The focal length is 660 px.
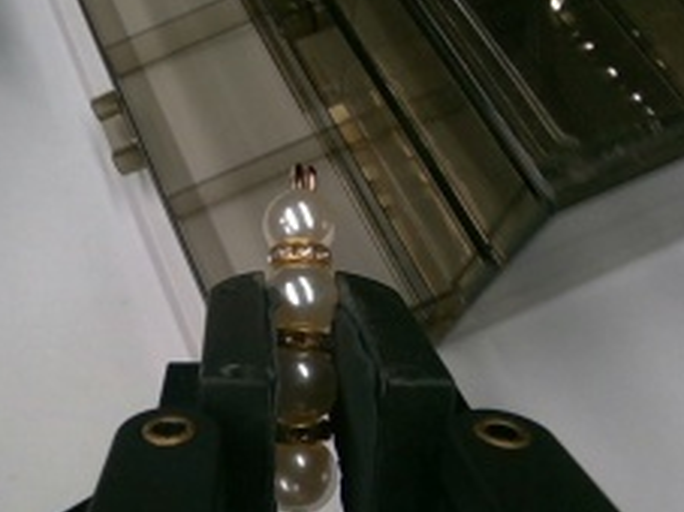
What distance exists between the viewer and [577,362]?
23.2 cm

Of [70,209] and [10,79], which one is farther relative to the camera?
[10,79]

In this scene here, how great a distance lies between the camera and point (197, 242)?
0.780 ft

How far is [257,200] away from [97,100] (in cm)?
7.1

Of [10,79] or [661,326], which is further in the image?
[10,79]

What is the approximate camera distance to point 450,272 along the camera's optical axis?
0.236 m

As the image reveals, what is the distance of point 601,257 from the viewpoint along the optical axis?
0.689ft

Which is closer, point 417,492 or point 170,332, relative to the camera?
point 417,492

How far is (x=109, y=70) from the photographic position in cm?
26.2

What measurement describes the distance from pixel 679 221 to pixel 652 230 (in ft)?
0.044

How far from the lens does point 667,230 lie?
21.9 centimetres

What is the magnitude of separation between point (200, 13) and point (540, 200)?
19.8 centimetres

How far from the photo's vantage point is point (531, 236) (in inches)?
5.79

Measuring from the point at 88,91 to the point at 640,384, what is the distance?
0.231 meters

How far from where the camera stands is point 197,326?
8.90 inches

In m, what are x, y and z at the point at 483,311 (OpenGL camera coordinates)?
(0.041, -0.017, -0.206)

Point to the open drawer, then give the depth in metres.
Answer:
[227, 97], 0.262 metres

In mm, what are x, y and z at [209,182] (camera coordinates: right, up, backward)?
(-51, 28, -246)
